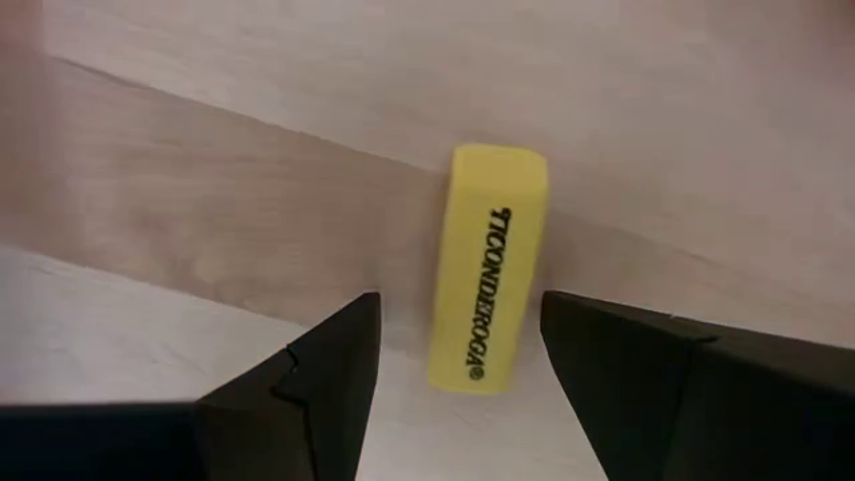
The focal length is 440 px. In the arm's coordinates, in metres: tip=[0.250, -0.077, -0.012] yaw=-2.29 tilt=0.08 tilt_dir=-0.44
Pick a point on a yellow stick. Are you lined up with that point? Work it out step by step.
Yellow stick: pixel (490, 283)
Going straight down, the gripper lands at: (467, 312)
Offset right in the picture ≈ 0.005 m
Offset up in the picture ≈ 0.011 m
Picture right, in the arm's axes = (cos(yaw), sin(yaw)) = (cos(-2.29), sin(-2.29)) = (-0.659, -0.752)
Picture up, in the arm's axes = (-sin(yaw), cos(yaw)) = (0.752, -0.659)
Move = offset right × picture right + offset up × picture up = 0.005 × (-0.659, -0.752) + 0.011 × (0.752, -0.659) = (0.005, -0.011) m
Goal = tip + move = (0.250, -0.077) + (0.005, -0.011) = (0.255, -0.088) m
Distance to move = √(0.005² + (-0.011)²) = 0.012 m
Lined up (within 0.02 m)? 0.012 < 0.02, so yes
